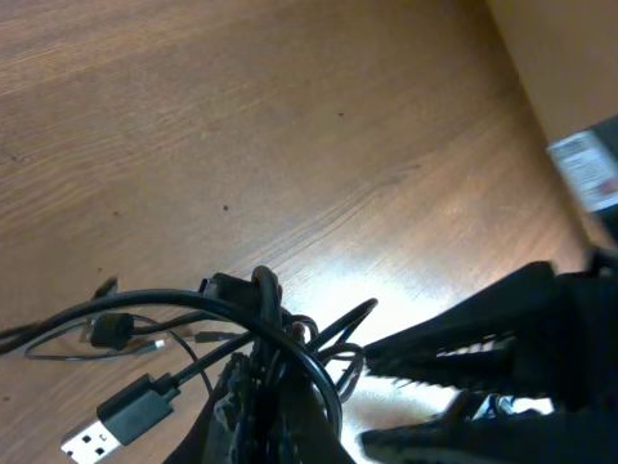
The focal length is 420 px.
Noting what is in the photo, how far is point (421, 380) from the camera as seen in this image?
183 mm

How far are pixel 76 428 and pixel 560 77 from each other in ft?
2.976

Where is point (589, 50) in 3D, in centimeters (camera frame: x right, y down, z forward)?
(47.1, -30.6, 74.4)

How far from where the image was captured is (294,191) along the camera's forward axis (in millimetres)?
497

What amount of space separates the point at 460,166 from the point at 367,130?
0.196 meters

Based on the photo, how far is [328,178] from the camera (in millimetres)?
530

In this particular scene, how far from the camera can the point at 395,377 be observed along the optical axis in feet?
0.598

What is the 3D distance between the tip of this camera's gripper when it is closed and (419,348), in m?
0.092

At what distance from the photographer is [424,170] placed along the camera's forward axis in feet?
2.086

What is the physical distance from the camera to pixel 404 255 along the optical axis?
1.931 ft

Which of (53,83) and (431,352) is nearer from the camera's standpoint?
(431,352)

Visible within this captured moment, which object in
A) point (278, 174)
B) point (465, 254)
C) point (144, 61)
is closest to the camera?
point (144, 61)

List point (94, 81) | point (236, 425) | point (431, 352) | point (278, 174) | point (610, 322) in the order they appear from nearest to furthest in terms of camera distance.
1. point (236, 425)
2. point (610, 322)
3. point (431, 352)
4. point (94, 81)
5. point (278, 174)

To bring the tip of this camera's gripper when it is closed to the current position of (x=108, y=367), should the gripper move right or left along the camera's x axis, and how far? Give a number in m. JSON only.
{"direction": "left", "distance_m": 0.169}

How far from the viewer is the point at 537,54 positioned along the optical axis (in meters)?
0.795

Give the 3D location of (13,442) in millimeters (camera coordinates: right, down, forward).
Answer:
(-235, 168, 310)

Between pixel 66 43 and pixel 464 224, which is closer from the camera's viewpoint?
pixel 66 43

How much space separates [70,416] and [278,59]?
440 mm

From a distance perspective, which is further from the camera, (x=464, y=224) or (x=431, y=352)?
(x=464, y=224)

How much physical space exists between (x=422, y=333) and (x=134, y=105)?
36.1 cm

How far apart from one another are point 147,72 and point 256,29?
156 millimetres

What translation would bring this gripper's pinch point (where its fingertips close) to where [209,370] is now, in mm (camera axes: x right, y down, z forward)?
(-90, 104, 314)

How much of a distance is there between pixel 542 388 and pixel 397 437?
0.070 meters

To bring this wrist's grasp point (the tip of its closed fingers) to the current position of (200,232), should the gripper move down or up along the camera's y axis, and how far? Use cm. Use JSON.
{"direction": "up", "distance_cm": 3.3}

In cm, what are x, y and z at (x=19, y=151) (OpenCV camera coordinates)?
(-25.0, -7.0, 33.9)

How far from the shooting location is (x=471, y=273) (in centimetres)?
66.8

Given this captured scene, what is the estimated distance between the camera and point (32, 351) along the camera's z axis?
0.325 m
